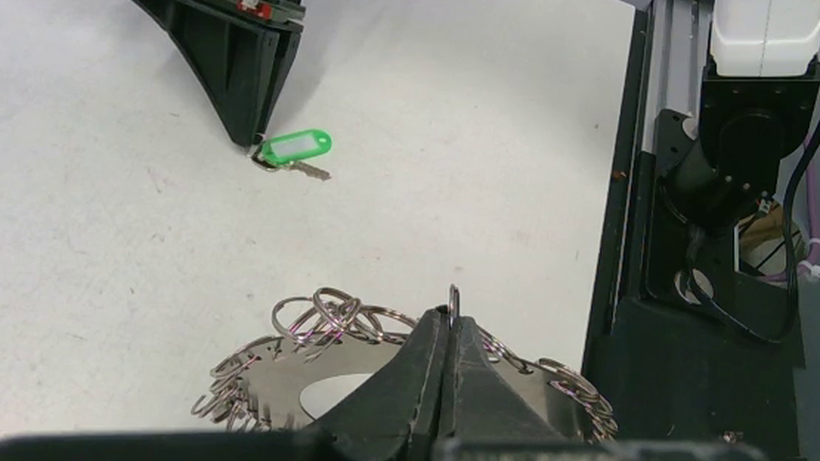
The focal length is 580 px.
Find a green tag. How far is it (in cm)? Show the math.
Position in the image: (284, 149)
Edges: (262, 156), (329, 137)
Span in pixels = sqrt((329 - 262)^2 + (156 - 137)^2) = 70 px
Actual span ≈ 4.9 cm
Distance from the camera = focal length * actual span / span in pixels = 580 * 4.9 / 70 = 40.6 cm
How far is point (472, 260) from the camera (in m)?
0.39
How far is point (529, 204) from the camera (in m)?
0.43
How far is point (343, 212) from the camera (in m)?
0.39
